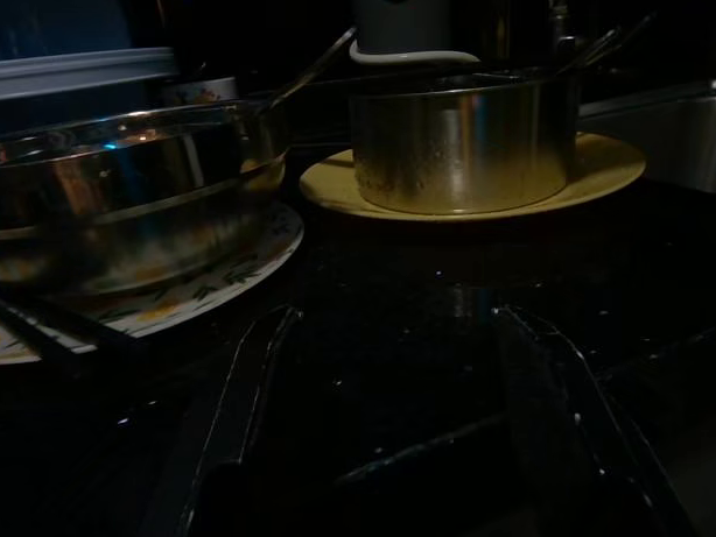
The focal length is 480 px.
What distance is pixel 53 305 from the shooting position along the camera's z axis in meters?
0.204

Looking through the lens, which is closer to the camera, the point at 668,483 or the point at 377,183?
the point at 668,483

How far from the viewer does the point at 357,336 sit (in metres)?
0.165

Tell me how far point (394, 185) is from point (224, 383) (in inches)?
8.36

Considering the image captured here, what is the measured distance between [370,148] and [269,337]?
0.685 ft

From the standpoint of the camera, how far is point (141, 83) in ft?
1.336

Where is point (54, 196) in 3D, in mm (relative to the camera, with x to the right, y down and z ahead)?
(-113, -27, 176)

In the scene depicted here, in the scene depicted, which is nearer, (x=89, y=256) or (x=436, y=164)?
(x=89, y=256)

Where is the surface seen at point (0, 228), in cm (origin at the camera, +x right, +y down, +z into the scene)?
(-13.5, -1.5, 18.0)

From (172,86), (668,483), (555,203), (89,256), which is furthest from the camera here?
(172,86)

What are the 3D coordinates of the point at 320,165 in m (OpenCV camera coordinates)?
(-0.028, -0.076, 0.353)

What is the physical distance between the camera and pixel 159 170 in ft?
0.615

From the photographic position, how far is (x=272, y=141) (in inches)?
9.05

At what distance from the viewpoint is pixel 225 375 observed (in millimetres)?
86

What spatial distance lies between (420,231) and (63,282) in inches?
6.84

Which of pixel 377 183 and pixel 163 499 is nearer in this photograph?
pixel 163 499

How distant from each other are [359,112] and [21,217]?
0.582ft

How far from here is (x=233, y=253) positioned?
0.798ft

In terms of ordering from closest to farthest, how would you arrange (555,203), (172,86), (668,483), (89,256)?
(668,483), (89,256), (555,203), (172,86)

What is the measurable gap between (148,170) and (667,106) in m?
0.709

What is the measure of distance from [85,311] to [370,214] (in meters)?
0.144

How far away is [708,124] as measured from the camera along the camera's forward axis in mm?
657

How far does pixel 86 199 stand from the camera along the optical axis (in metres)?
0.181
